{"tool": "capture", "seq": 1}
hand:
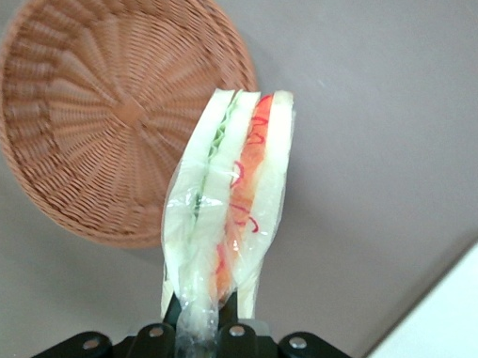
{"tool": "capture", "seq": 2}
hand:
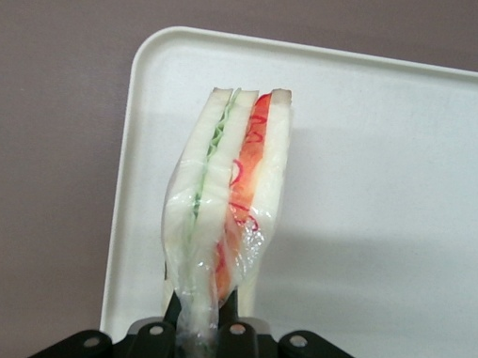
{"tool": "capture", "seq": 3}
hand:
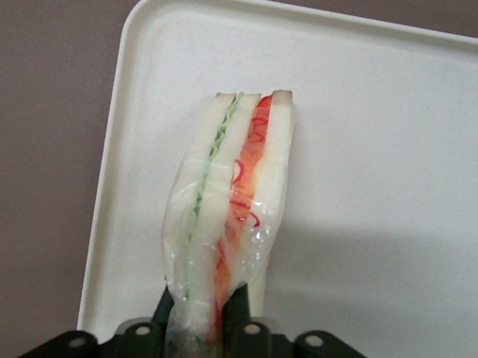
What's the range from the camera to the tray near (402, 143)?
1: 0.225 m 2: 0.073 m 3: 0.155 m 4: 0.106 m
1
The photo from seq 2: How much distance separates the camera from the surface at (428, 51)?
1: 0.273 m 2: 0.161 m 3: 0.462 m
1
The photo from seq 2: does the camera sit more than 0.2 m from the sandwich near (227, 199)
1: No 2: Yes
1
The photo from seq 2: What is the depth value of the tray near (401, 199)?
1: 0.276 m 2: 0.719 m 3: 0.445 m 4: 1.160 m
1
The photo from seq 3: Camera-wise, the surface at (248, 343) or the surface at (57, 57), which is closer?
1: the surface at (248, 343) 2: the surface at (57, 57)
1
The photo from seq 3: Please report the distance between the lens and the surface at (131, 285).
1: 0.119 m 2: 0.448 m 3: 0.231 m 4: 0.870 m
3
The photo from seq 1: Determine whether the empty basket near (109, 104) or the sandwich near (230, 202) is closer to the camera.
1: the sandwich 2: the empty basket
1
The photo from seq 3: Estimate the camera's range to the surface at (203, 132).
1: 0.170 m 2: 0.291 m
1
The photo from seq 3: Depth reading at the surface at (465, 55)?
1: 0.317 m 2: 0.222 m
2
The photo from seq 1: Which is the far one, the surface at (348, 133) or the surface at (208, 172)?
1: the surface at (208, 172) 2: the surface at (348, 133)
2
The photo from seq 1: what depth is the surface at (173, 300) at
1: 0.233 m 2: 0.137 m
2
